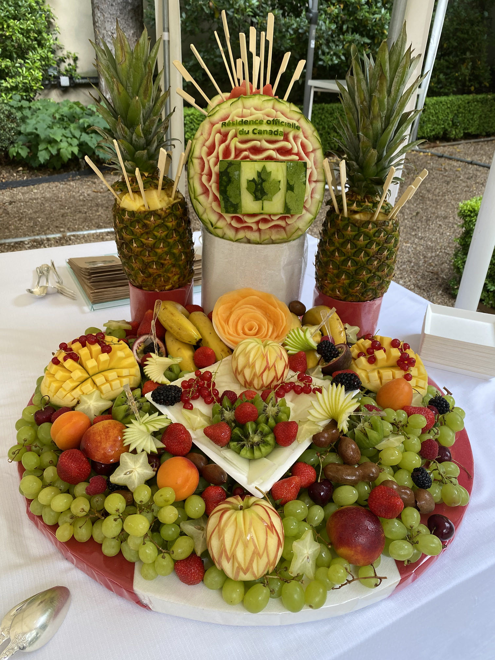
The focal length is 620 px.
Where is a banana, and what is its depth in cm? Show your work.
Position in the image: (209, 335)
Opposite edges: (192, 311), (225, 357)
Apparent size = sqrt((225 - 192)**2 + (357 - 311)**2) = 57 px
Actual size ~ 8.1 cm
Distance from the camera = focal length * actual size / apparent size = 620 * 8.1 / 57 = 88.1 cm
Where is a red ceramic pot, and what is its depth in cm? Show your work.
Position in the image: (354, 311)
Opposite edges: (313, 297), (377, 320)
Apparent size = sqrt((377 - 313)**2 + (320 - 297)**2) = 68 px
Actual size ~ 10.7 cm
Distance from the camera = focal length * actual size / apparent size = 620 * 10.7 / 68 = 97.6 cm
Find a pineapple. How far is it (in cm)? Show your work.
Position in the image: (367, 173)
Opposite edges: (349, 302), (404, 24)
Apparent size = sqrt((404 - 349)**2 + (302 - 24)**2) = 283 px
Actual size ~ 40.7 cm
Distance from the camera = focal length * actual size / apparent size = 620 * 40.7 / 283 = 89.2 cm
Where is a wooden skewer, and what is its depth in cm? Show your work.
Position in the image: (228, 44)
Opposite edges: (222, 9), (236, 85)
Apparent size = sqrt((236 - 222)**2 + (85 - 9)**2) = 77 px
Actual size ~ 10.2 cm
Distance from the camera = focal length * actual size / apparent size = 620 * 10.2 / 77 = 82.1 cm
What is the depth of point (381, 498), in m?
0.676
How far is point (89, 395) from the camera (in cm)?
78.6
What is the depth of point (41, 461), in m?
0.733
